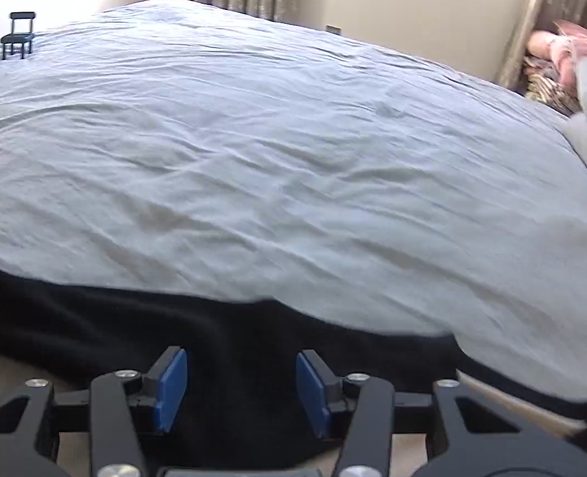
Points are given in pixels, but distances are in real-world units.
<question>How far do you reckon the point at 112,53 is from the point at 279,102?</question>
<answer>16.3 inches.</answer>
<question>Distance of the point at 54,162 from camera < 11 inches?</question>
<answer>No.</answer>
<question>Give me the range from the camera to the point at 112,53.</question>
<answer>28.3 inches.</answer>
